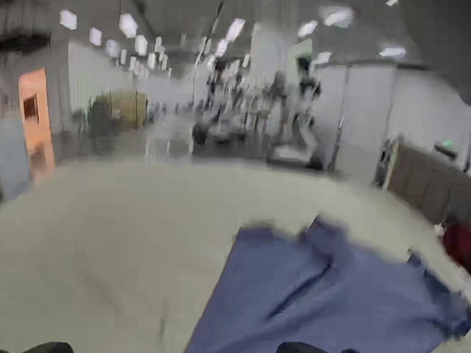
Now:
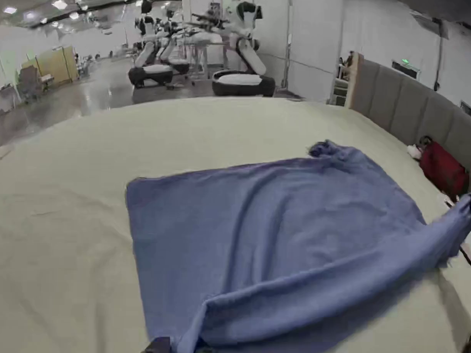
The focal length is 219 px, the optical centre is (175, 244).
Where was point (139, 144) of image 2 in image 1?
[203, 194]
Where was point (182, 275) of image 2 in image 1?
[227, 285]
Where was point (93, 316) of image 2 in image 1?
[156, 298]
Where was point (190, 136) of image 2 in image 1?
[244, 196]
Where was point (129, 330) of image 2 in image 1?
[183, 312]
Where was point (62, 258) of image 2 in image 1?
[136, 257]
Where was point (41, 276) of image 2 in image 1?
[116, 265]
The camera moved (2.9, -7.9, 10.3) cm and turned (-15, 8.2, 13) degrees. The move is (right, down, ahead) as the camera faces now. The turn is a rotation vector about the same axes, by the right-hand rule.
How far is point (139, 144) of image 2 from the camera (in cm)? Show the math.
Same point in image 1: (203, 194)
Lens distortion: too large to triangulate
Estimated depth ≈ 52.0 cm
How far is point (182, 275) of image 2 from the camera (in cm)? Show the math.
Same point in image 1: (227, 285)
Lens distortion: small
Corrected for the turn = (227, 285) rotated by (15, -8.2, -13) degrees = (196, 218)
Shift in y = 218 - 275 = -57 px
Pixels from centre = 218 - 244 = -26 px
Depth = (focal length · move down - pixels from centre · move ahead) / shift = (219 · (-7.9) - (-26) · 10.3) / (-57) = (-1730.1 - (-267.8)) / (-57) = -1462.3 / (-57) = 25.7 cm
